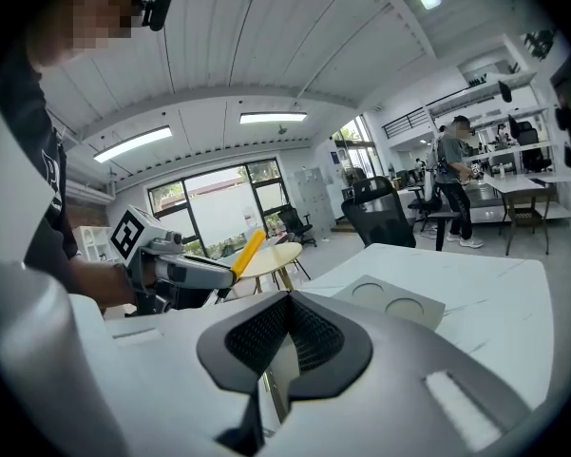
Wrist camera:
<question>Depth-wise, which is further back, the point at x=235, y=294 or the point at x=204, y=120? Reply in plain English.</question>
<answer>From the camera's viewpoint, the farther of the point at x=235, y=294 and the point at x=204, y=120 is the point at x=204, y=120.</answer>
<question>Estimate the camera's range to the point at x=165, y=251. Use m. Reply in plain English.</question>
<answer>The distance between the lens and the point at x=165, y=251 is 0.18 m.</answer>
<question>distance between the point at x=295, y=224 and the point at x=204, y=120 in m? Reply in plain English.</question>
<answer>A straight line from the point at x=295, y=224 to the point at x=204, y=120 would be 2.81 m long.</answer>
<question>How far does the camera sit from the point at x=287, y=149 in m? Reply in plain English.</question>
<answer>The depth of the point at x=287, y=149 is 3.77 m.</answer>
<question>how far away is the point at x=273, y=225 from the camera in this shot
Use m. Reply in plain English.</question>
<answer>Judging by eye, the point at x=273, y=225 is 3.94 m from the camera.</answer>
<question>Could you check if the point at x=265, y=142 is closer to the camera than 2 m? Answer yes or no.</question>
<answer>No</answer>
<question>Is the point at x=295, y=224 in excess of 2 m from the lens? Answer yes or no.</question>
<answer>Yes</answer>
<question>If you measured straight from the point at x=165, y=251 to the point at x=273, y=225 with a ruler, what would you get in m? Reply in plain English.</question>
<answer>In the real scene, the point at x=165, y=251 and the point at x=273, y=225 are separated by 3.77 m, point to point.</answer>
